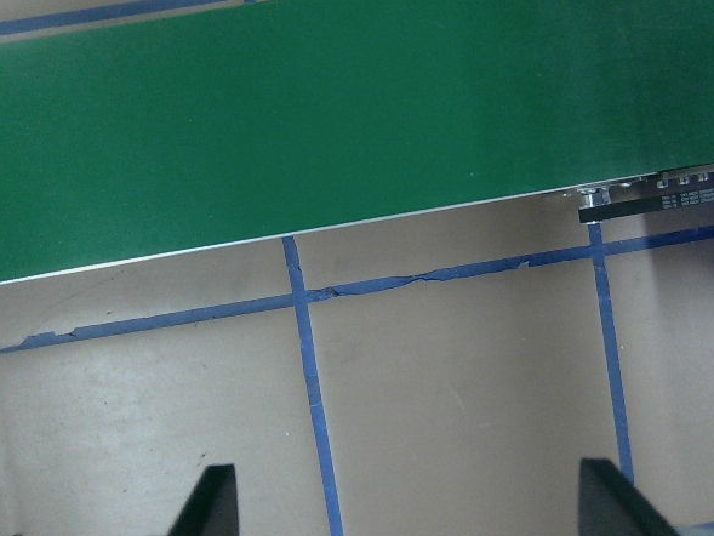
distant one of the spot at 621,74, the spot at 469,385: the spot at 469,385
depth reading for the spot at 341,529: 17.8 inches
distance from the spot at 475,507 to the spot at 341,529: 4.3 inches
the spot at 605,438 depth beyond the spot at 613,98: 3.3 inches
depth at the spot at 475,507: 17.8 inches
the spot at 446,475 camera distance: 17.8 inches
